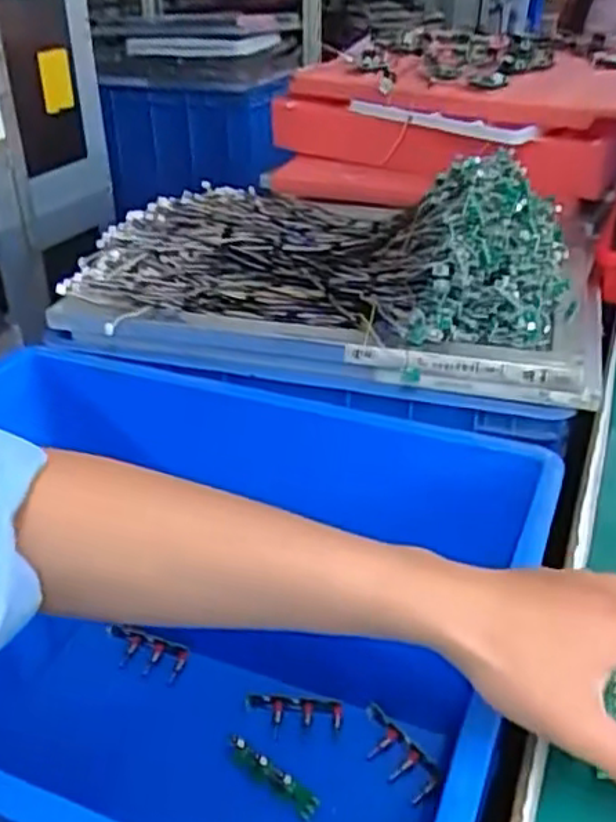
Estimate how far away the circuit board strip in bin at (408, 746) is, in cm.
80.2
